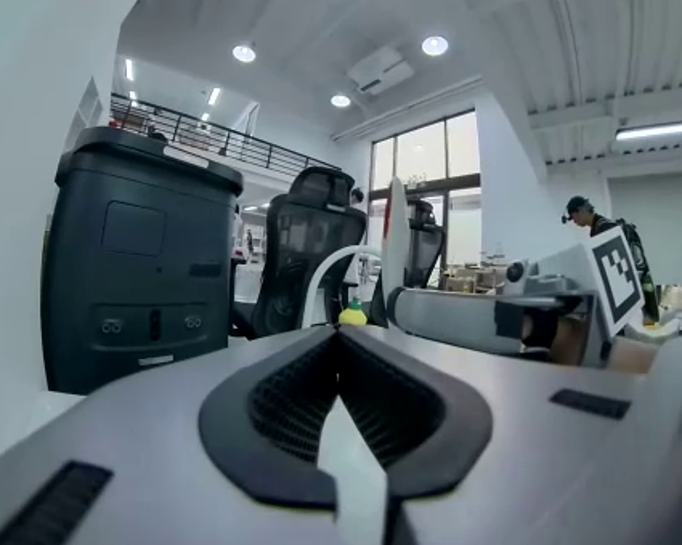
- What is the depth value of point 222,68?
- 3.93m
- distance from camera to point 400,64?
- 4.04m
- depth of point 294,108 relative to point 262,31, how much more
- 1.94m
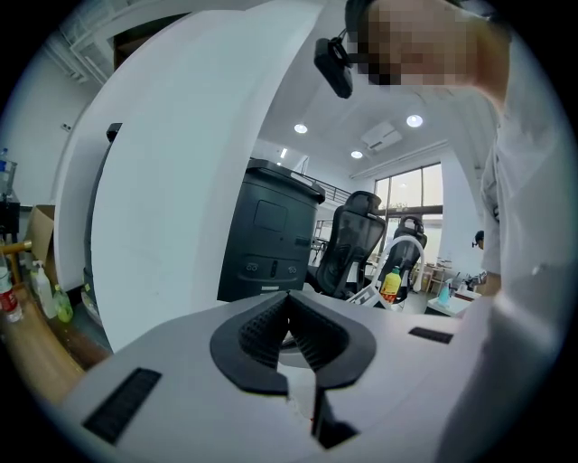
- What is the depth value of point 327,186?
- 6.25m
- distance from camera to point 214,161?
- 0.15m
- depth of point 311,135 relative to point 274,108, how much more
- 0.98m
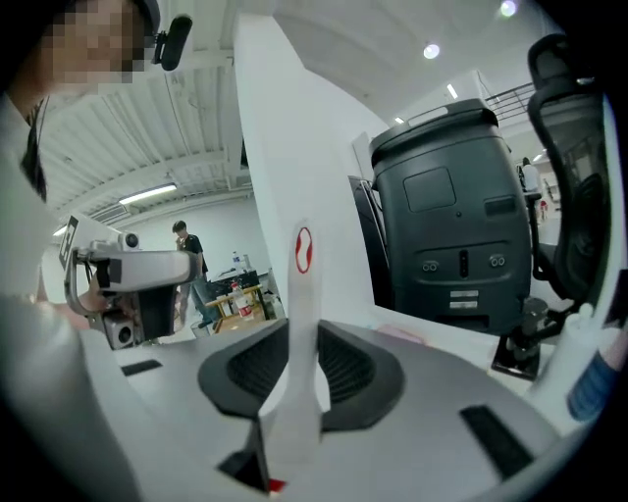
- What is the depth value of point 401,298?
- 0.53m
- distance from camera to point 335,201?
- 0.38m
